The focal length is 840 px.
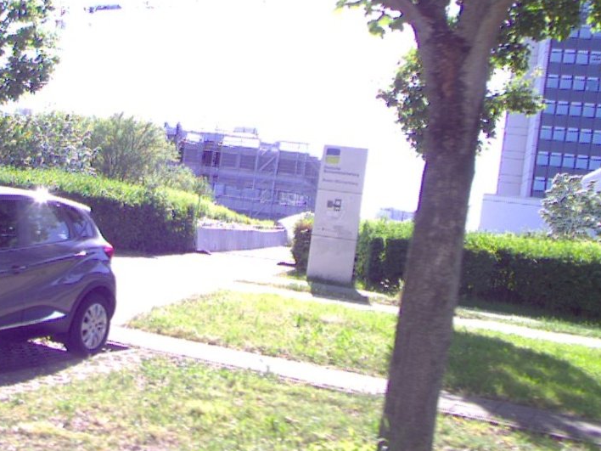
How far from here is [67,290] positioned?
759 centimetres

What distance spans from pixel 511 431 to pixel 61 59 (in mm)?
14660

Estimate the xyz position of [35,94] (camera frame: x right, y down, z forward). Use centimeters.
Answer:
(-606, -289, 1854)

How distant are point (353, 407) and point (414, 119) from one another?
377 inches

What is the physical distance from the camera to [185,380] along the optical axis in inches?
285

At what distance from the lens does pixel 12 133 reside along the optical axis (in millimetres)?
40023

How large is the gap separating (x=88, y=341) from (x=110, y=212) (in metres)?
13.7

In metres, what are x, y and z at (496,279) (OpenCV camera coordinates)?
(5.37, 1.50, 25.18)

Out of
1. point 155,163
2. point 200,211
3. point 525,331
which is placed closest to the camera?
point 525,331

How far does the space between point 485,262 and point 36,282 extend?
15010 mm

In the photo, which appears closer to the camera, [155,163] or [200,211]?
[200,211]

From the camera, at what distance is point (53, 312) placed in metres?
7.43

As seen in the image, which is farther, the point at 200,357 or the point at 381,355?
the point at 381,355

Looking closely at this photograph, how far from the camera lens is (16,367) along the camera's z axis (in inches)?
285

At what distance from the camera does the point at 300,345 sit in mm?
9918

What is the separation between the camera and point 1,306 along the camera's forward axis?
667 centimetres

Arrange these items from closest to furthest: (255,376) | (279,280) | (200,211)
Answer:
(255,376) → (279,280) → (200,211)

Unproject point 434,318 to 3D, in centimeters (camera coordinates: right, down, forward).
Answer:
(76, 53, 514)

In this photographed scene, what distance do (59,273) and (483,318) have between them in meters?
10.9

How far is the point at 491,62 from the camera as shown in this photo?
505 cm

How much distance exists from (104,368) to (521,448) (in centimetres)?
349

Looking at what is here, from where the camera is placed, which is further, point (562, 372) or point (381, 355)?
point (562, 372)

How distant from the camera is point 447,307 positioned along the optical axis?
5.15 m
